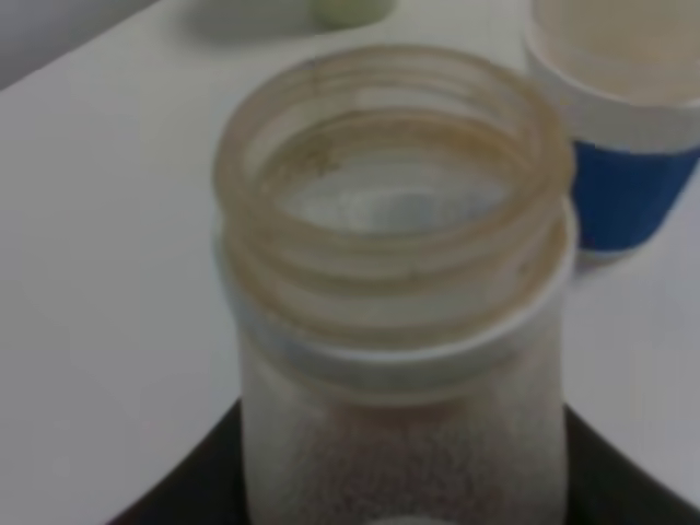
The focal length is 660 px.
Query: Find the depth of pixel (141, 83). Roughly is fine. Use a full sentence.
Result: The image puts pixel (141, 83) at a depth of 36 centimetres.
Query: Which is closer to the camera if you compare pixel (617, 407) and pixel (62, 76)? Use a full sentence.
Result: Between pixel (617, 407) and pixel (62, 76), the one closer to the camera is pixel (617, 407).
Query: Depth reading at pixel (69, 393)? Roughly is fine. Use a full sentence.
Result: Pixel (69, 393) is at a depth of 23 centimetres.
Query: How far does the camera sit from pixel (155, 393)? Roughly is fine. Use a full sentence.
Result: Pixel (155, 393) is at a depth of 23 centimetres.
Query: How far does the camera sit from pixel (70, 426)? Roughly is fine. Use a full sentence.
Result: By my estimate, pixel (70, 426) is 22 centimetres from the camera.
